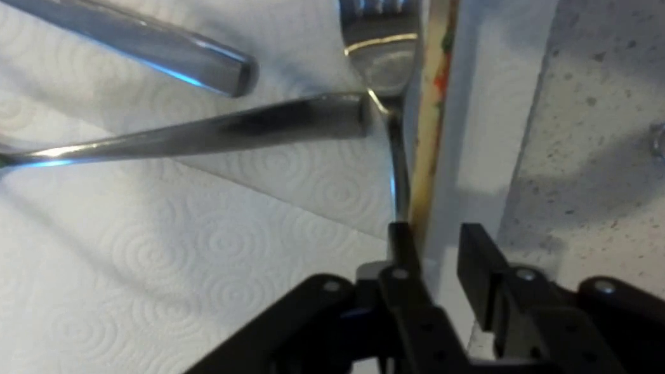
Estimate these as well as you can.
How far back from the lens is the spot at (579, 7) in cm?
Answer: 15.6
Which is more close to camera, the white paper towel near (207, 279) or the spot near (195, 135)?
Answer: spot near (195, 135)
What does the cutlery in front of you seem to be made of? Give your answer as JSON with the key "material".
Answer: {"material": "metal"}
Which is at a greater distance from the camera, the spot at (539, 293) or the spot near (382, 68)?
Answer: spot near (382, 68)
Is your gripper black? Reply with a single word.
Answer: Yes
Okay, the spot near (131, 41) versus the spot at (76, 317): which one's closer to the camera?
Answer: spot near (131, 41)
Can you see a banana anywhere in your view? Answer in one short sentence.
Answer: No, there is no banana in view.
